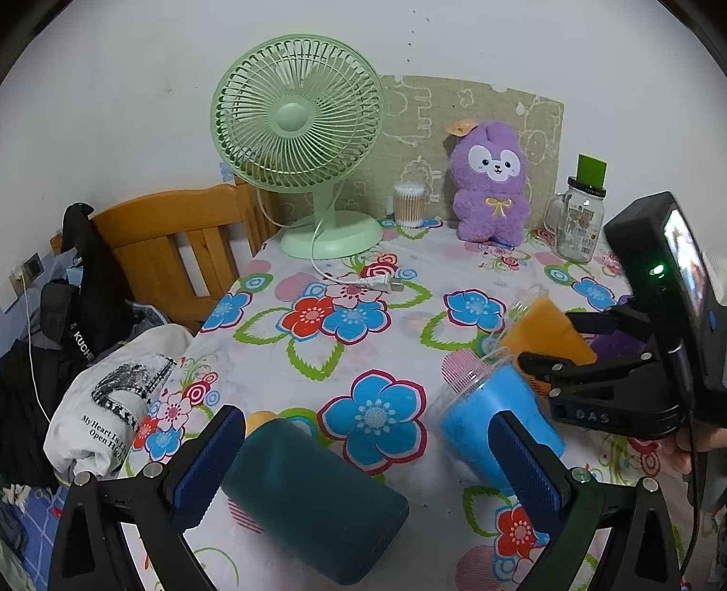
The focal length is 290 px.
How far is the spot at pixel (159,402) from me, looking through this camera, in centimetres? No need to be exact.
Its depth is about 22 cm.

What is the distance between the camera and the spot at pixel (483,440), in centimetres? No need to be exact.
15 cm from the camera.

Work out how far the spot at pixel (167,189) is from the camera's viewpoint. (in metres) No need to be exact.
It's roughly 0.55 m from the lens.

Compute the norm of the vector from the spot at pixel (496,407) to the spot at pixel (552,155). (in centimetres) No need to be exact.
They're about 54 cm apart.

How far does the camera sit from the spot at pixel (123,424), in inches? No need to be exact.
Maybe 11 in.

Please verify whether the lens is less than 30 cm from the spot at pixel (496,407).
Yep

